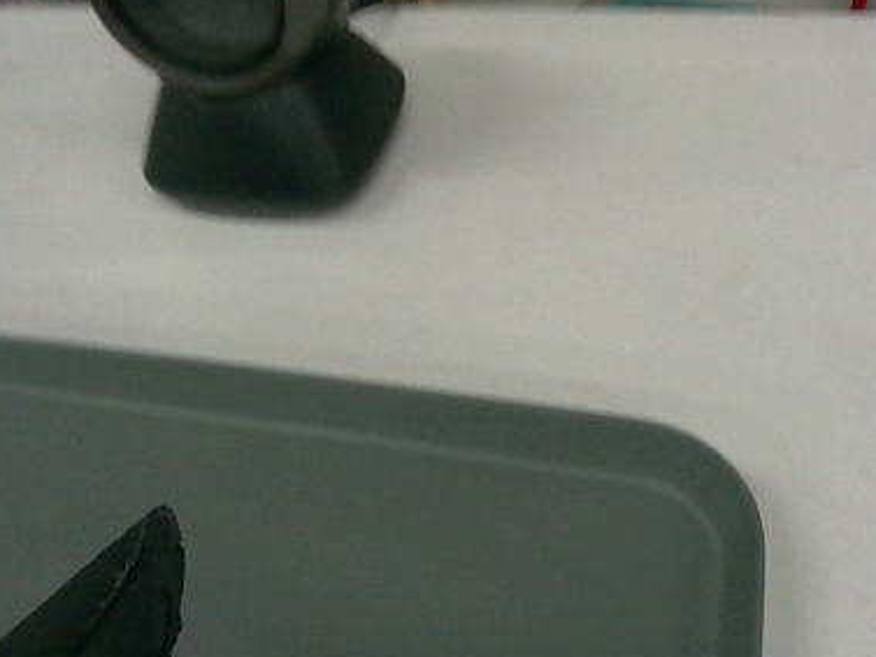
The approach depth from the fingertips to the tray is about 9 cm.
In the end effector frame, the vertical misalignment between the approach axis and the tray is 10 cm down.
